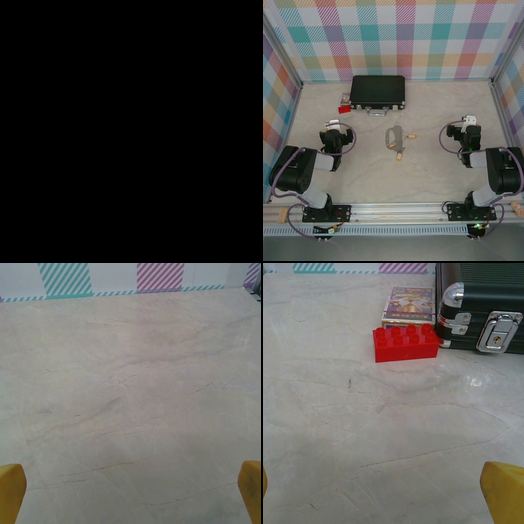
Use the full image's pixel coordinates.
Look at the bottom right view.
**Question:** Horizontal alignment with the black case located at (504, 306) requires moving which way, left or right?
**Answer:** Right.

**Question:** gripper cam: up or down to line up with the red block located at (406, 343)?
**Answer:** Up.

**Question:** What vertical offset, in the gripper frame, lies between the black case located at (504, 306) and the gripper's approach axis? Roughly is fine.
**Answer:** 6 cm up.

